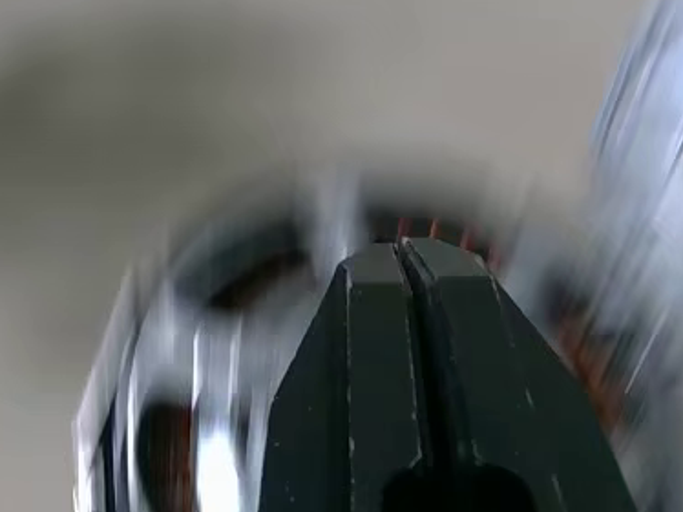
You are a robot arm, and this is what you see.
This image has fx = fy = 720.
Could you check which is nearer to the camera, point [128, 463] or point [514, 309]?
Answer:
Point [514, 309]
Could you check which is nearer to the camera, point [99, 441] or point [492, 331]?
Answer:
Point [492, 331]
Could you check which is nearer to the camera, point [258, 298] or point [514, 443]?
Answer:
Point [514, 443]
